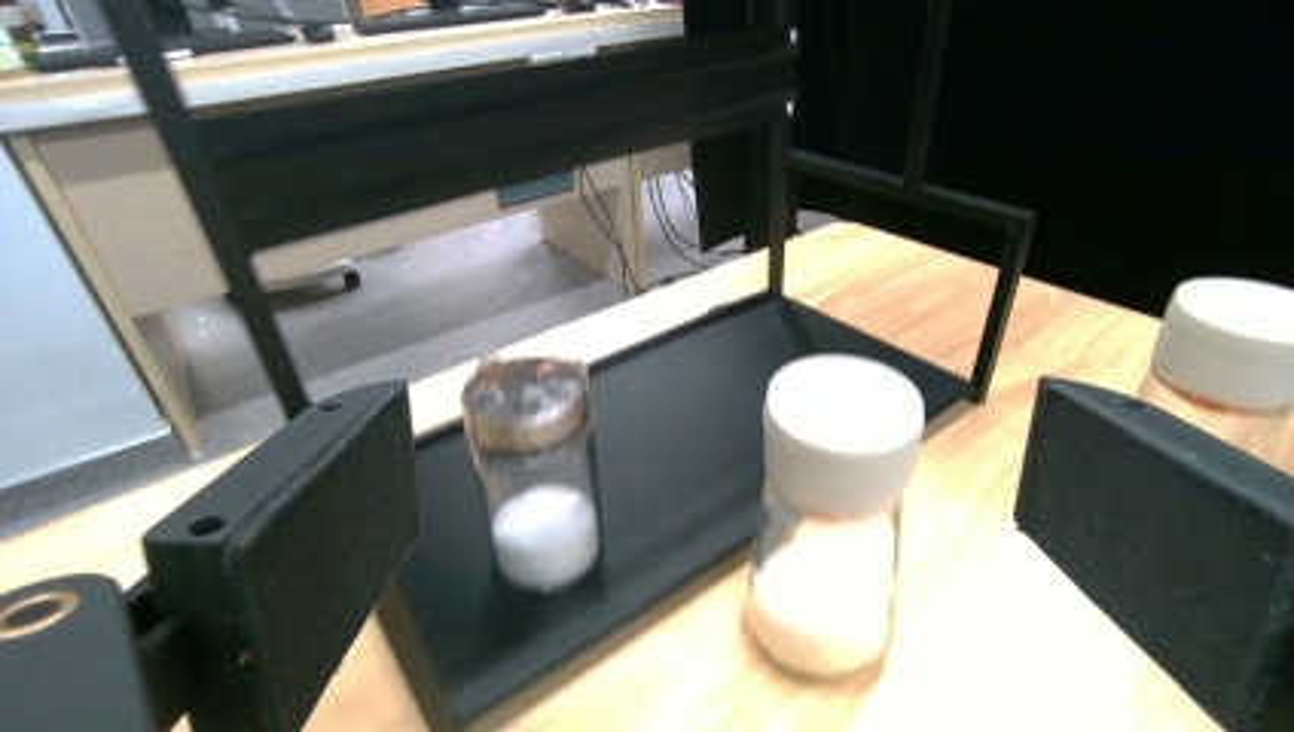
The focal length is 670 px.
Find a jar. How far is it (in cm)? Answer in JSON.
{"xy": [843, 404], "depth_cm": 23.1}
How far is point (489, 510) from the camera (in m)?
0.311
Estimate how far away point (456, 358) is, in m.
1.838
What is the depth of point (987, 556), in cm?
35.6
